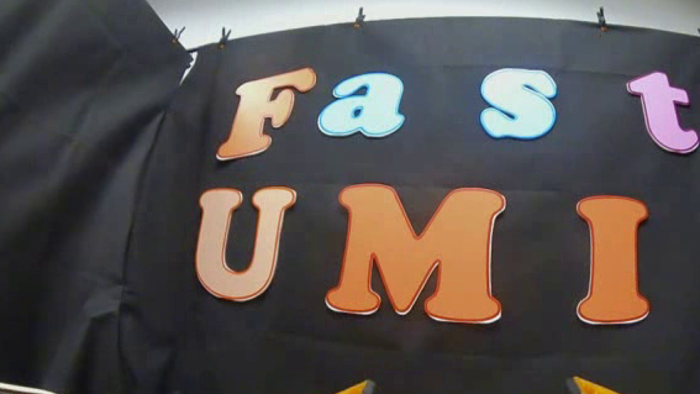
From the camera's point of view, which is nearer: the point at <673, 26> or the point at <517, 311>? Return JSON.

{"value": "point at <517, 311>"}

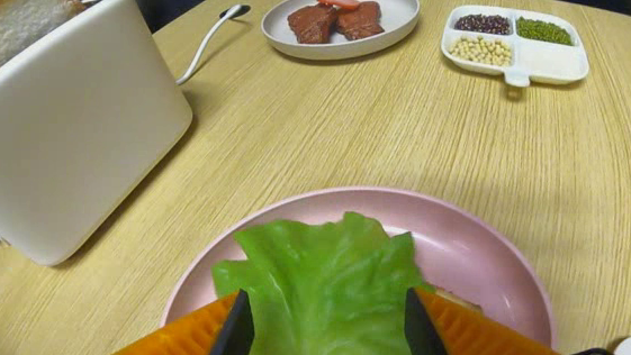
From the camera's point of view, which is nearer: the pink plate at pixel <487, 267> or the round wooden table at pixel <611, 178>? Return JSON.

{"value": "pink plate"}

